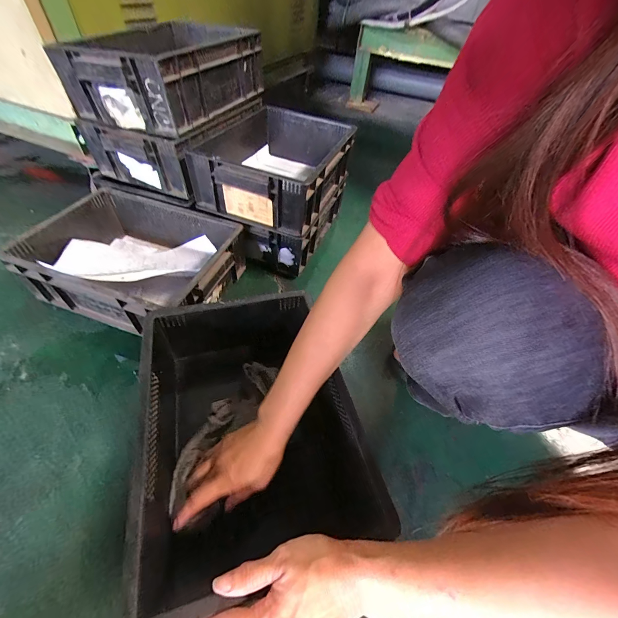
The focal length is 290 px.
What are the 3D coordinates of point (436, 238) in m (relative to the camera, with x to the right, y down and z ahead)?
(0.100, -0.055, 0.230)

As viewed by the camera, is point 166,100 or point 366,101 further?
point 366,101

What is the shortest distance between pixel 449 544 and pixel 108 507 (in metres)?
0.40

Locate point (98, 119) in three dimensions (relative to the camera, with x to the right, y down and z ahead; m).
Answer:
(-0.406, -0.366, 0.562)

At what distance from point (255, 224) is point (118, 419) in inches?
16.11

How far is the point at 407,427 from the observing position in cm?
47.2

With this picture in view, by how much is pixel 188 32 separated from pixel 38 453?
80.6 cm

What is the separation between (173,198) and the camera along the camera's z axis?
2.018 ft

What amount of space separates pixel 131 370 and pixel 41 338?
0.604 feet

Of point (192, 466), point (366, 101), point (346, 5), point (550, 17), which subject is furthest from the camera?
point (366, 101)

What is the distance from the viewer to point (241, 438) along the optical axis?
355 mm

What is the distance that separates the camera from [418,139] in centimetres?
21.9

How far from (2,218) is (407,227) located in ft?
3.19

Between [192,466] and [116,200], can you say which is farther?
[116,200]

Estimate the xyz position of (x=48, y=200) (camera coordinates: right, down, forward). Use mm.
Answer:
(-698, -291, 780)

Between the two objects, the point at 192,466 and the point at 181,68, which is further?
the point at 181,68

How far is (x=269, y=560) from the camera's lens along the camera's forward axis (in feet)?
0.81

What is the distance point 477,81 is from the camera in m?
0.17

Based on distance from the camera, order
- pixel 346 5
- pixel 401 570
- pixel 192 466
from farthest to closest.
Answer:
pixel 346 5 > pixel 192 466 > pixel 401 570

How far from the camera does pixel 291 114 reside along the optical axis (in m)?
0.72

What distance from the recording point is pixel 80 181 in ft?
2.98

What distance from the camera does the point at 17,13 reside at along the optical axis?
450 mm

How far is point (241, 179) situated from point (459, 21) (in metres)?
1.52
